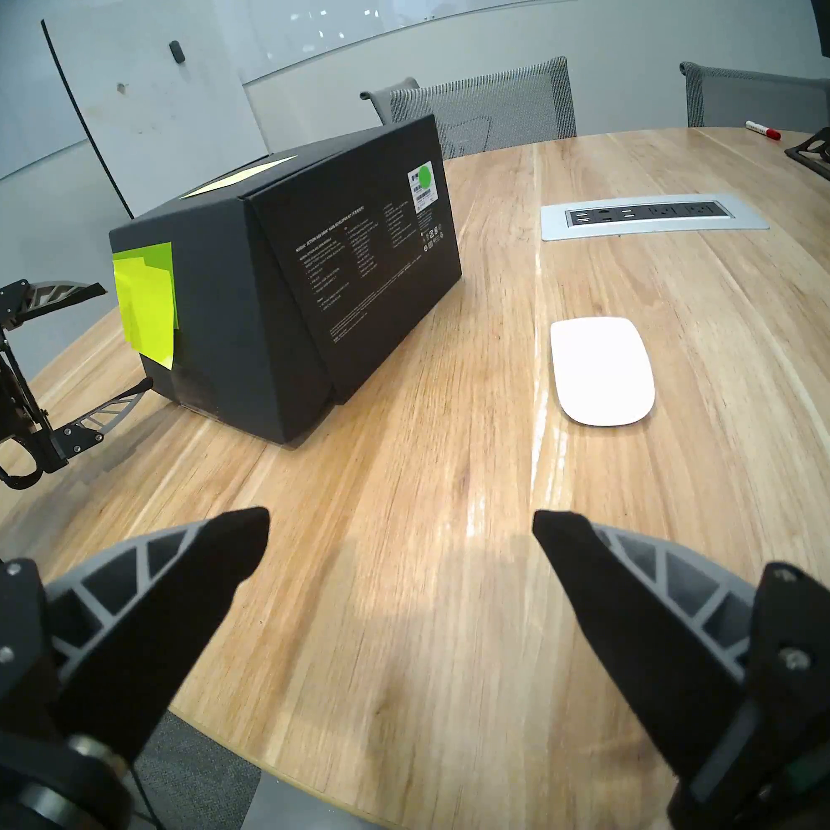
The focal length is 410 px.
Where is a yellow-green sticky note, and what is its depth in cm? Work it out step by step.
Pixel: (142, 272)
Edges: (141, 247), (150, 358)
Size in pixels = sqrt((150 - 141)^2 + (358 - 247)^2) = 111 px
Real size: about 8.9 cm
Distance = focal length * real size / size in pixels = 410 * 8.9 / 111 = 32.9 cm
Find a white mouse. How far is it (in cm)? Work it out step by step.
Pixel: (603, 373)
Edges: (554, 378), (650, 364)
Size in pixels = sqrt((650 - 554)^2 + (378 - 364)^2) = 97 px
Real size: about 6.0 cm
Distance = focal length * real size / size in pixels = 410 * 6.0 / 97 = 25.4 cm
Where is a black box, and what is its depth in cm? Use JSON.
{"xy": [309, 263], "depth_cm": 25.3}
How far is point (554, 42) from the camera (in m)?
1.880
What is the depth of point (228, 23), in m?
2.137
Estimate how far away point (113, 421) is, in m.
0.311
